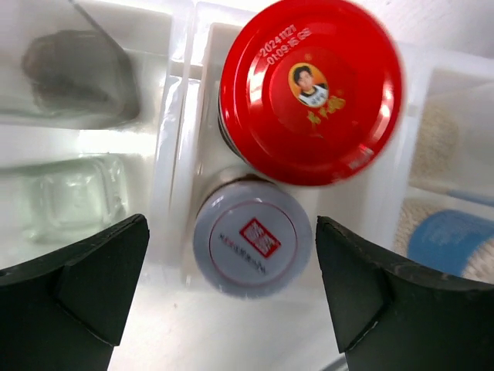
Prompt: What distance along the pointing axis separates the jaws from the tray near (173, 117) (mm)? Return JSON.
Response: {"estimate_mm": 48}

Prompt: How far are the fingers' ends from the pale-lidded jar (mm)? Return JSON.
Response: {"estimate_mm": 13}

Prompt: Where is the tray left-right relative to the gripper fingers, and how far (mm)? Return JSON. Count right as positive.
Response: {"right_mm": -31}

